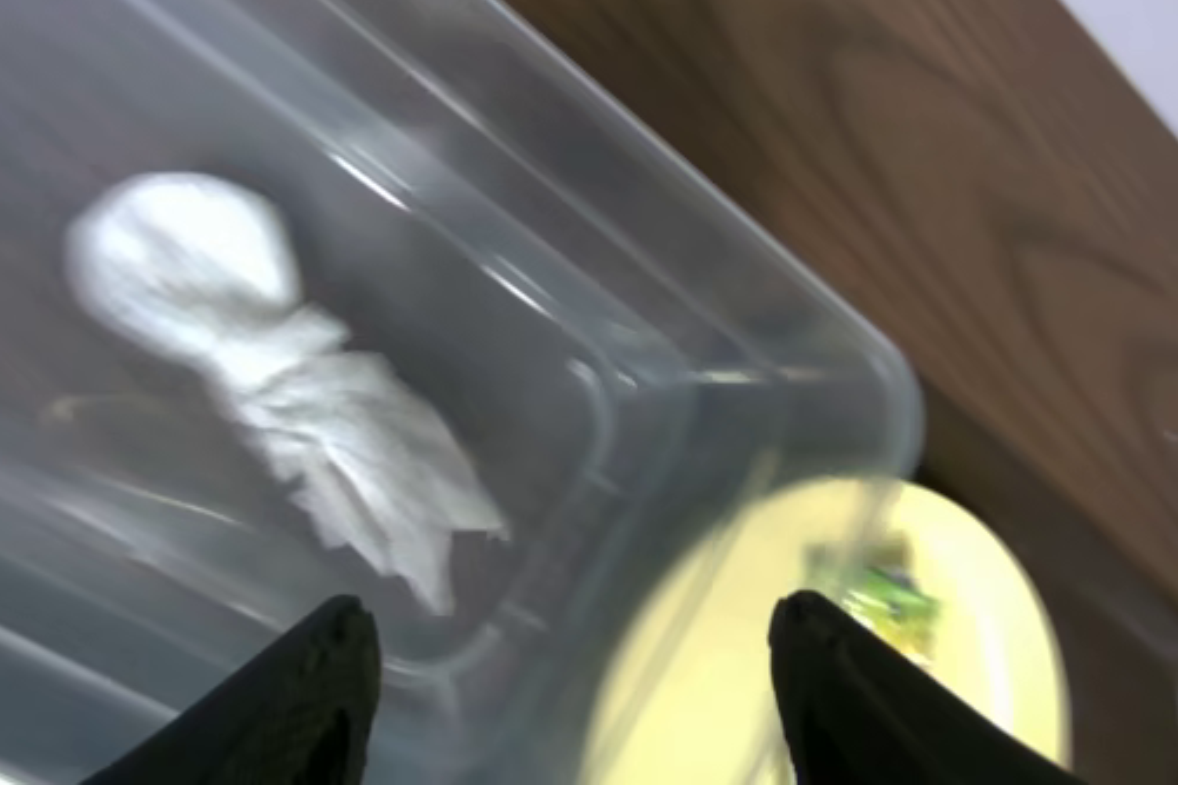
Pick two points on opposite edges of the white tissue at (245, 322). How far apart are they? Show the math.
Actual span: about 12.7 cm
Edge pixels: (110, 190), (458, 531)
Apparent span = sqrt((458 - 110)^2 + (531 - 190)^2) = 487 px
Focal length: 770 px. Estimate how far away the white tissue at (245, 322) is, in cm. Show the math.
Distance from the camera = focal length * actual span / apparent span = 770 * 12.7 / 487 = 20.1 cm
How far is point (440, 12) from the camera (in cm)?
22.2
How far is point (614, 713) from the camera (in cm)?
22.9
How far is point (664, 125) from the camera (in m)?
0.248
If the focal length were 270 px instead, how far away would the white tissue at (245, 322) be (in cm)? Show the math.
Distance from the camera = focal length * actual span / apparent span = 270 * 12.7 / 487 = 7.0 cm
